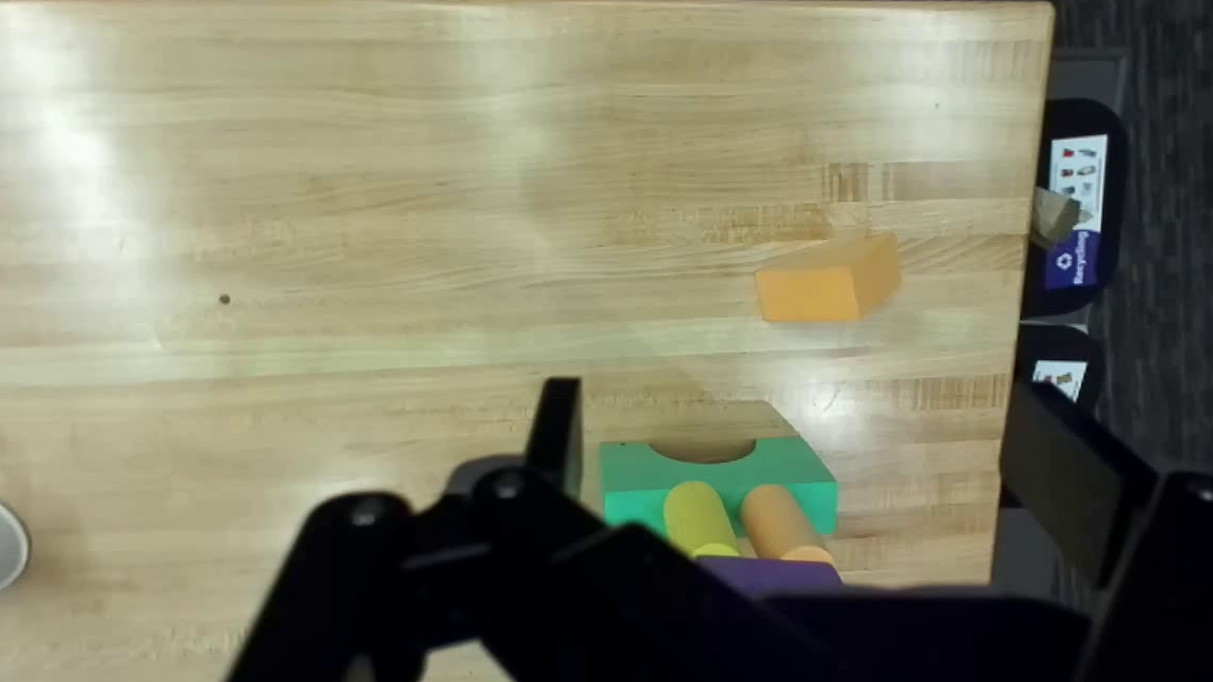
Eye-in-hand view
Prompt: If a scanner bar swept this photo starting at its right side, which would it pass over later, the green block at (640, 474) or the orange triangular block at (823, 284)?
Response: the green block

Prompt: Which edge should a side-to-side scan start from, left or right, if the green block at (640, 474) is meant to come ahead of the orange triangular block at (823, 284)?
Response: left

